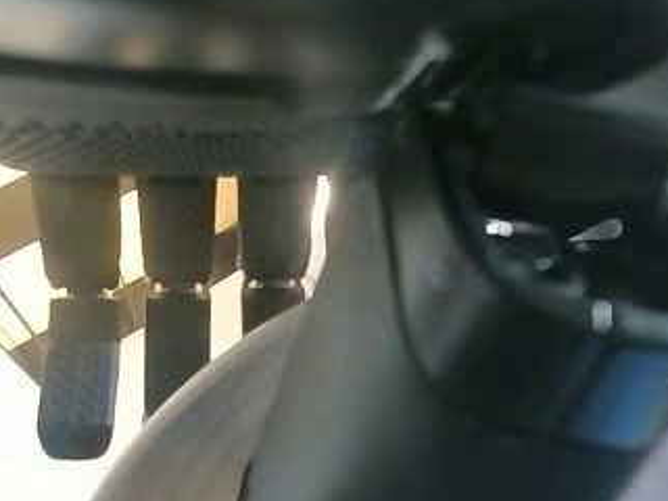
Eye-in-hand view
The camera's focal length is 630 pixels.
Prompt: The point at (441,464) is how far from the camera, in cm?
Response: 6.2

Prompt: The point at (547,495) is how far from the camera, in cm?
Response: 6.2

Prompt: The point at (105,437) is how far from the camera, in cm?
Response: 11.9

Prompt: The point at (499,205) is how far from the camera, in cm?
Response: 6.1

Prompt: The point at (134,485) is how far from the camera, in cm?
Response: 9.8

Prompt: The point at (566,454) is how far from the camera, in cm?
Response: 6.0

